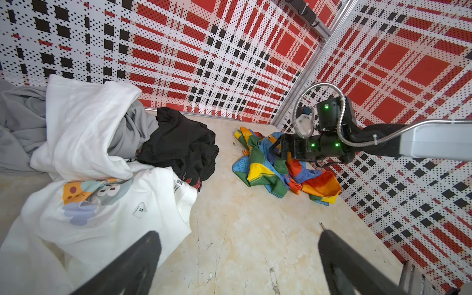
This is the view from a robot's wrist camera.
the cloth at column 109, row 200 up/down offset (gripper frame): Down: 7.9 centimetres.
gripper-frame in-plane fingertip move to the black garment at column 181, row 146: Left: 10.8 centimetres, then down: 5.7 centimetres.
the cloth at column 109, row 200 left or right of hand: Left.
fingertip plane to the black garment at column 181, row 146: 22.3 centimetres.
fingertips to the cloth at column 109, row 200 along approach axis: 11.5 centimetres.
